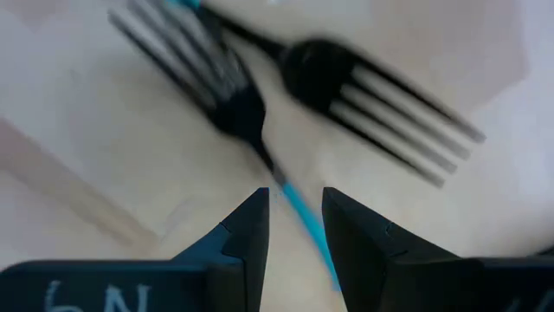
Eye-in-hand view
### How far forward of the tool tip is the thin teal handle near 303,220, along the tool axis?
2.0 centimeters from the fingertips.

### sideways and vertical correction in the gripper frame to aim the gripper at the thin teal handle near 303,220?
The gripper should go 0.3 centimeters to the right and 2.2 centimeters down.

